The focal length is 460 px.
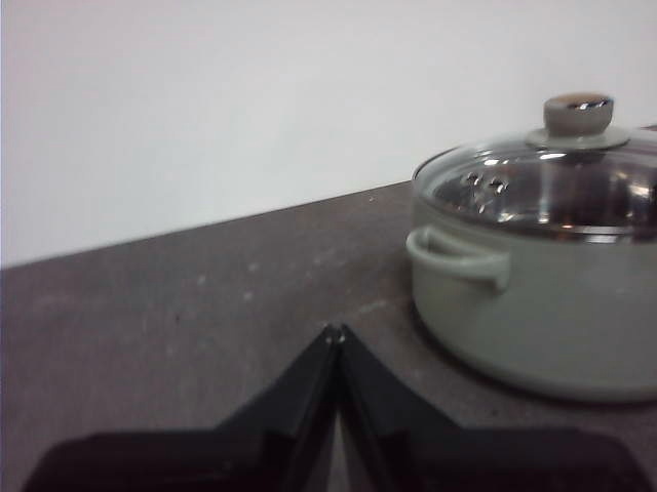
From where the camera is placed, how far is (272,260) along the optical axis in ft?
1.949

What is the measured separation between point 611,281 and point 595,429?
0.111 meters

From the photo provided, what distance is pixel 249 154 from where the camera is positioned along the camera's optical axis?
72.0 centimetres

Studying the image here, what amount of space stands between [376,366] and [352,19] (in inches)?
26.83

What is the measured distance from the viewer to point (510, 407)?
332 millimetres

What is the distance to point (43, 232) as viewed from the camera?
671 mm

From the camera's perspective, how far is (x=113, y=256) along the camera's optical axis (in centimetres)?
66.0

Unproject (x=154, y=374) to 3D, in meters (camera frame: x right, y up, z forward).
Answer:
(-0.160, -0.113, 0.413)

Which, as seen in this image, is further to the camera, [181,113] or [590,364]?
[181,113]

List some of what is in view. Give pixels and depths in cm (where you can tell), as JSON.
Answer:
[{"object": "pot", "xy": [554, 318], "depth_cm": 28.3}, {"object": "lid", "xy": [544, 185]}]

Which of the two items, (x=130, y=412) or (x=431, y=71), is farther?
(x=431, y=71)

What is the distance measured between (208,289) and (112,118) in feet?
0.951

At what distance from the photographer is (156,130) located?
662 mm

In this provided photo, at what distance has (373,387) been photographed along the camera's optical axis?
0.093 meters

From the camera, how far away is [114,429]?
35.8cm

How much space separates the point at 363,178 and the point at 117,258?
1.336 feet

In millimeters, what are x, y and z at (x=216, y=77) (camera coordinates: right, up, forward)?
(-169, 239, 657)

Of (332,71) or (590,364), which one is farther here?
(332,71)
